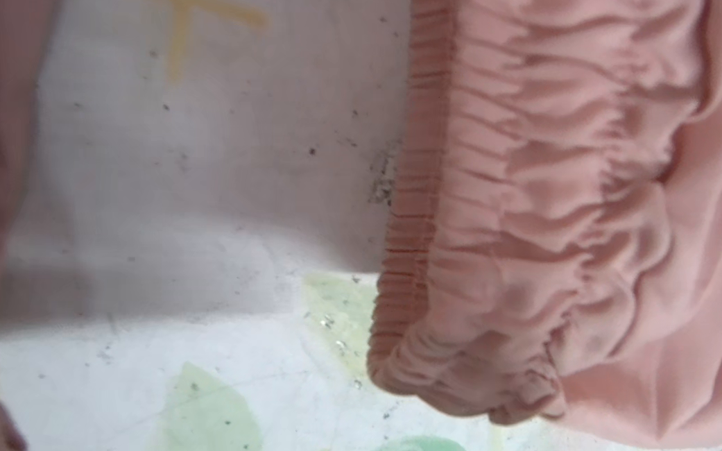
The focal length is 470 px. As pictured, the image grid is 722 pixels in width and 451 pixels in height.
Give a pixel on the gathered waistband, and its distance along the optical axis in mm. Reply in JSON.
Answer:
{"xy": [542, 137], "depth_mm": 71}

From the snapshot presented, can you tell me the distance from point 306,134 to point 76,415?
0.291ft

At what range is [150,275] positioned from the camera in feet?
0.407

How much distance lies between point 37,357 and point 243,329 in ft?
0.151

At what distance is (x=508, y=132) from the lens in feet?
0.233

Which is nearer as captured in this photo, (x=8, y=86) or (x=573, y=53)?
(x=573, y=53)

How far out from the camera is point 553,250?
0.074m

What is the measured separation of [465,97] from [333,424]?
0.110m

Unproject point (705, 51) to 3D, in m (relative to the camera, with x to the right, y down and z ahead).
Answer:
(0.057, -0.027, 0.069)

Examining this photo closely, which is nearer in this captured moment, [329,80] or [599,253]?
[599,253]

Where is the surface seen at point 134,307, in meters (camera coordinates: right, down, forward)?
(-0.054, 0.019, 0.126)

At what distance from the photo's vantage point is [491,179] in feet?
0.240

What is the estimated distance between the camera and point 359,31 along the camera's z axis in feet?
0.382

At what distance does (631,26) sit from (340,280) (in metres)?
0.092

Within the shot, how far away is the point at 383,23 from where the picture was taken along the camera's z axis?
0.384ft

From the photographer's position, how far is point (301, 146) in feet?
0.399

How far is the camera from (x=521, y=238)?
74 mm

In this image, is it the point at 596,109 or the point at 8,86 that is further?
the point at 8,86
